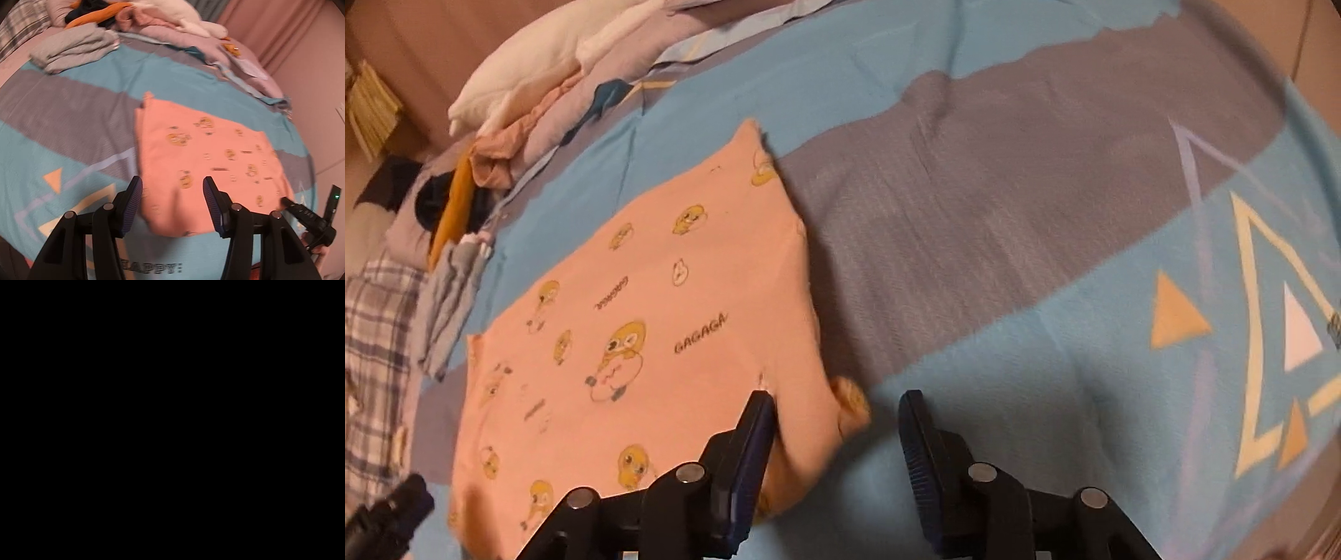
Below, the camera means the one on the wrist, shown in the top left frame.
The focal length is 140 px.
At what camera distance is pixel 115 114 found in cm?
23.2

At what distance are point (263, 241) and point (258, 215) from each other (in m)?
0.018

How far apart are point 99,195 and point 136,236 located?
0.069 metres

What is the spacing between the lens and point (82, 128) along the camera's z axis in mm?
191

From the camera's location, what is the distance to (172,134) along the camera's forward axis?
0.770ft

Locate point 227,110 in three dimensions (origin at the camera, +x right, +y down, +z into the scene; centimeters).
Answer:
(15.5, -8.3, 37.6)

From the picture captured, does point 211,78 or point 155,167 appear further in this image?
point 211,78

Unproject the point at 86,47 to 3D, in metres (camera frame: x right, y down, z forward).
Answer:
(-0.231, -0.252, 0.268)

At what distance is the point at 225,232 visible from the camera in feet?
0.201

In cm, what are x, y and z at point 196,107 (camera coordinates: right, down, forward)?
(5.5, -7.7, 32.3)

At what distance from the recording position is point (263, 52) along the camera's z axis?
42.83 inches

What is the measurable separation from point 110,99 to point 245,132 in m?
0.327

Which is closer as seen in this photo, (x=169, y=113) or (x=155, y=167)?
(x=155, y=167)

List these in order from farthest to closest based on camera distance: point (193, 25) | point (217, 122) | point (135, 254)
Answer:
point (193, 25), point (217, 122), point (135, 254)

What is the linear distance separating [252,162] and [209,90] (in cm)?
24.5

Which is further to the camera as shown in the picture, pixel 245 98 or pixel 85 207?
pixel 245 98

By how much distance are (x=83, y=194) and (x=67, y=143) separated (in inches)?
3.16

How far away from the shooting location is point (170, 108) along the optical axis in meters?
0.269

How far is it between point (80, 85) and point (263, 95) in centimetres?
76.7

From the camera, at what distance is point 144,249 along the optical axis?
0.439 feet

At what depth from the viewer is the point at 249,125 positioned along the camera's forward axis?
38.7 centimetres

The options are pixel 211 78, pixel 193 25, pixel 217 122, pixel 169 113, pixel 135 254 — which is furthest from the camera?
pixel 193 25

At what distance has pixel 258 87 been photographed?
60.6cm
